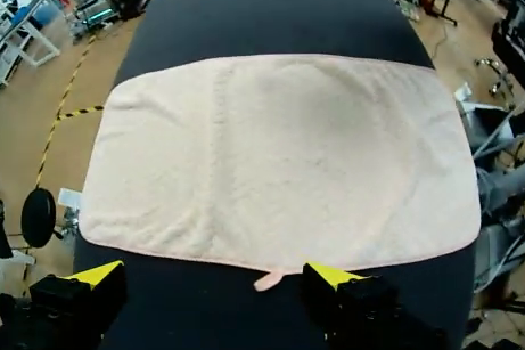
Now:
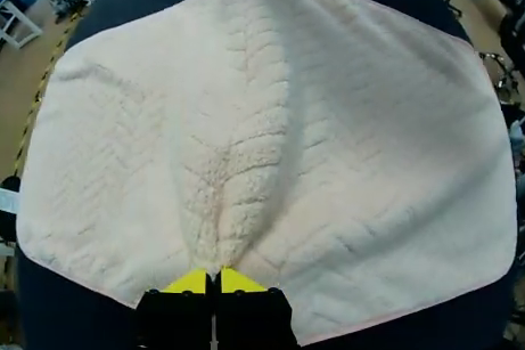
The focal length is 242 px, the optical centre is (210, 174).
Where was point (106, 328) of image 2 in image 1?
[158, 287]
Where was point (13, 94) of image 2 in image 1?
[32, 110]
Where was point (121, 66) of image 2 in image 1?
[168, 104]
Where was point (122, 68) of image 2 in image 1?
[169, 106]
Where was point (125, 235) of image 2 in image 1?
[178, 217]
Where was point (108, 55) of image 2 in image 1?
[156, 94]
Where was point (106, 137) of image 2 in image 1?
[161, 154]
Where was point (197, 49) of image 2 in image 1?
[223, 96]
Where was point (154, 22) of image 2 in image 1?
[189, 70]
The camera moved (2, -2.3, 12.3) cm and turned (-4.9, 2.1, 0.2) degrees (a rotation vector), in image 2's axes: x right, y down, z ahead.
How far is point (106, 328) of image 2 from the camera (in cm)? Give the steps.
In image 1: (158, 287)
Lens distortion: too large to triangulate
Estimated depth ≈ 18.6 cm
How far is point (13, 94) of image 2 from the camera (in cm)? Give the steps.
In image 1: (32, 110)
Lens distortion: too large to triangulate
Estimated depth ≈ 154.0 cm
